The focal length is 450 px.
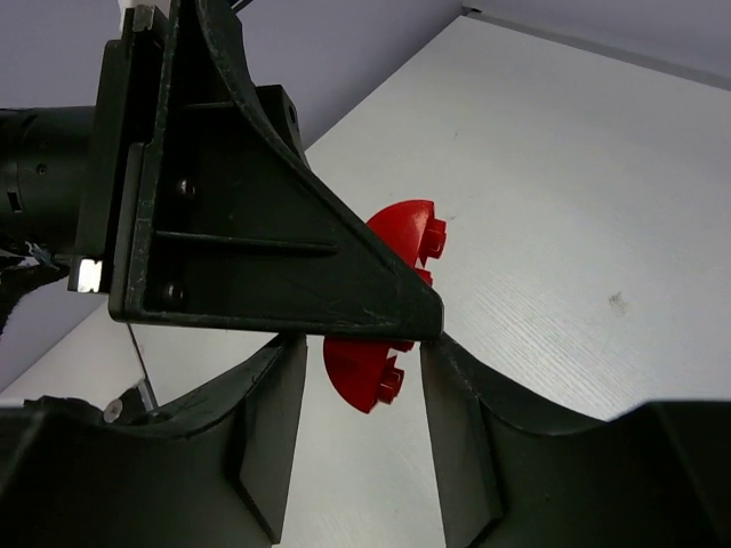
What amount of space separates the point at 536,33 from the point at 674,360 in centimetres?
49.7

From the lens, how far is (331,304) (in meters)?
0.120

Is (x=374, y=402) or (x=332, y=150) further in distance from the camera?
(x=332, y=150)

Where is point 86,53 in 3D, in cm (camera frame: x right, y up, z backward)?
(-31.7, 25.3, -51.3)

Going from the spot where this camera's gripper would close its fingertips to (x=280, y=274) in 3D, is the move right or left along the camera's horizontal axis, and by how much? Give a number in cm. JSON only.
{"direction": "left", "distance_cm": 2.2}

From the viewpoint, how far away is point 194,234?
0.396ft

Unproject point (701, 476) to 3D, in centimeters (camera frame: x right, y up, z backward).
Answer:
(2.3, -1.4, -3.0)

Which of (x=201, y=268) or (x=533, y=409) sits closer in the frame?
(x=533, y=409)

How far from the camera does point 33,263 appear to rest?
0.551 feet

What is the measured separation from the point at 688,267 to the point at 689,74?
253 millimetres

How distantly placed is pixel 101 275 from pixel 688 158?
0.516 metres

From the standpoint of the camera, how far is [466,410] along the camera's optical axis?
82mm

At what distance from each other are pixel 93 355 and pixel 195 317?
2.080ft

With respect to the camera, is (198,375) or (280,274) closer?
(280,274)

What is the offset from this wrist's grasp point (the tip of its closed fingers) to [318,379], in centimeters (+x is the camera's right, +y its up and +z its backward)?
(-4.6, -9.2, -32.6)

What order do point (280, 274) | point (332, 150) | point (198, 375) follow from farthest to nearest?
point (332, 150) → point (198, 375) → point (280, 274)

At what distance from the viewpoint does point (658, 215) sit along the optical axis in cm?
41.9

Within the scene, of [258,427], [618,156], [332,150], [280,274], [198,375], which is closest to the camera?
[258,427]

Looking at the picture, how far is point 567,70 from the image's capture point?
56.2 cm

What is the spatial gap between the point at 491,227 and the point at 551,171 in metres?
0.092

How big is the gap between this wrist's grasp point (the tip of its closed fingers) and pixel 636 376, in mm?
311

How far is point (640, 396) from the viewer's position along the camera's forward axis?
350 mm

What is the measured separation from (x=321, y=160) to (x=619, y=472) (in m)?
0.659

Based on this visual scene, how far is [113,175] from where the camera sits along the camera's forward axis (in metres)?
0.122

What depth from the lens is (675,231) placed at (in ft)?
1.328

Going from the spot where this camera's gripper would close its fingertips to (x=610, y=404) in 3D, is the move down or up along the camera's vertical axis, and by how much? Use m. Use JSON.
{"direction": "down", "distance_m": 0.085}

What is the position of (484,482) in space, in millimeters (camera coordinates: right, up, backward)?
(19, -32, -69)
